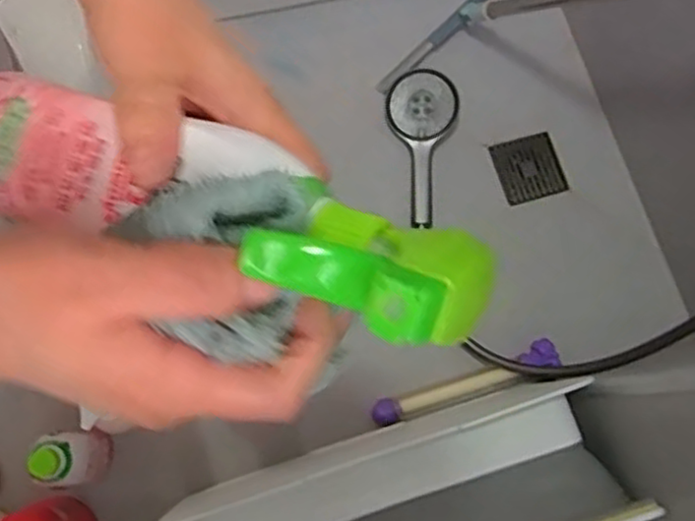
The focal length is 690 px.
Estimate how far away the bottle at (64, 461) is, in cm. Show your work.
Edge pixels: (25, 465), (113, 450)
Physical size ≈ 10.9 cm
Size in the image = √((113 - 25)² + (465 - 450)²) = 89 px
Depth = focal length × physical size / size in the image = 690 × 10.9 / 89 = 84.5 cm
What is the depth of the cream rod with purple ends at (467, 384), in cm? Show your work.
Edge pixels: (373, 421), (558, 351)
Physical size ≈ 27.1 cm
Size in the image = √((558 - 373)² + (421 - 351)²) = 198 px
Depth = focal length × physical size / size in the image = 690 × 27.1 / 198 = 94.4 cm
